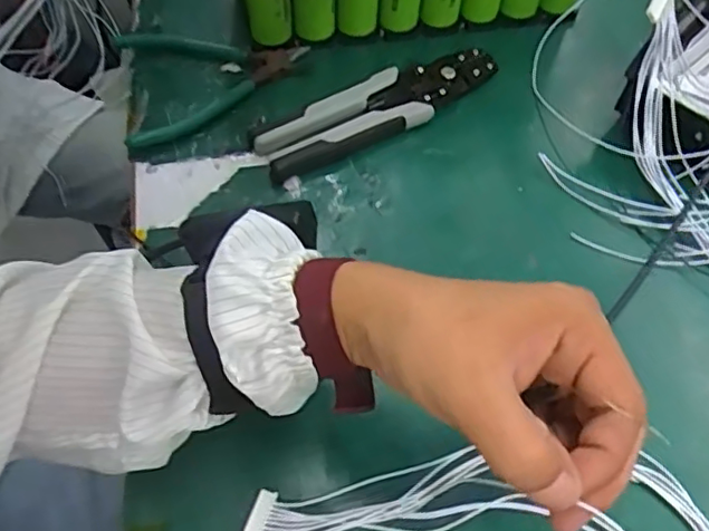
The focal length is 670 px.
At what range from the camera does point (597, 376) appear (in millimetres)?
250

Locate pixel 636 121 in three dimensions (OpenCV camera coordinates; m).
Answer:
(0.195, -0.100, 0.462)

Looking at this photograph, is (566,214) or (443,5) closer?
(566,214)

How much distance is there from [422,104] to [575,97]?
18.8 cm

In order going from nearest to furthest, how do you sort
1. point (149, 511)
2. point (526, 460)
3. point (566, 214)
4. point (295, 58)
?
point (526, 460), point (149, 511), point (566, 214), point (295, 58)

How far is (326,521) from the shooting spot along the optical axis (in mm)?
339

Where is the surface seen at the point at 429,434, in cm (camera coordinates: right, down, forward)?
(4.0, 9.1, 36.1)

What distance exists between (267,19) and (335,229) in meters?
0.17

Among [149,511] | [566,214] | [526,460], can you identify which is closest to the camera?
[526,460]

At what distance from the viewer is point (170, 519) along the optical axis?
34.0 centimetres

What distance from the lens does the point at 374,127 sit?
47.5 centimetres

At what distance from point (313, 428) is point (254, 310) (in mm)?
94

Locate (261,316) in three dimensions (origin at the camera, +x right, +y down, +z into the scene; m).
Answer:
(-0.041, 0.023, 0.298)

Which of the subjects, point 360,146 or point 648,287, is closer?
point 648,287

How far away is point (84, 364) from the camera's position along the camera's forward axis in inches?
12.68

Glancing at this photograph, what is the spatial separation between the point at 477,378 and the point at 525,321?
0.100 feet

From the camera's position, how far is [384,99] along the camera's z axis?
489mm

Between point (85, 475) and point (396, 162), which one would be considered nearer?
point (396, 162)

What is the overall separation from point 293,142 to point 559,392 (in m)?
0.26

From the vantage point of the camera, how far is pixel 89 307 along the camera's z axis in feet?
1.07

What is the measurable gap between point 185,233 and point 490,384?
197 mm

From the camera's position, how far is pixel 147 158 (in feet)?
1.50

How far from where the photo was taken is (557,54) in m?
0.57
